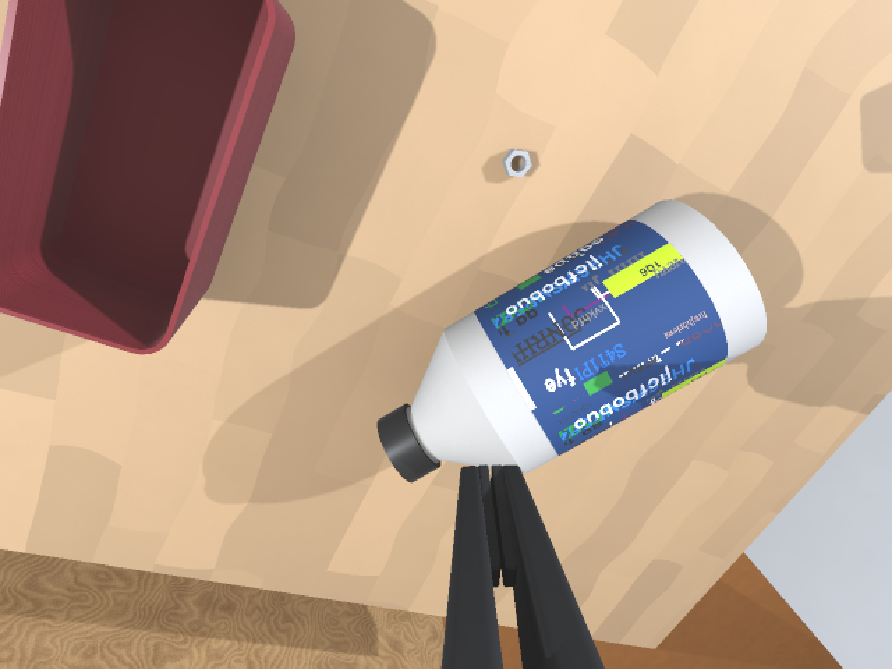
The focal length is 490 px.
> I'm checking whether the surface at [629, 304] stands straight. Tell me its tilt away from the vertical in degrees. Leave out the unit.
47
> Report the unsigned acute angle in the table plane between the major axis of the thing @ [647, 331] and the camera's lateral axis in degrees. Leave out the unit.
30
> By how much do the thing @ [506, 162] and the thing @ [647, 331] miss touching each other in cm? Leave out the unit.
3.6
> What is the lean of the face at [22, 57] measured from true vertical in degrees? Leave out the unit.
0
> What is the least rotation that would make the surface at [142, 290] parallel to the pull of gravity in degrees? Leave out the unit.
0
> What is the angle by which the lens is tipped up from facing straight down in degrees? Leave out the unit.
28
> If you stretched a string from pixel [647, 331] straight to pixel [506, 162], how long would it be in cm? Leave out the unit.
8.3
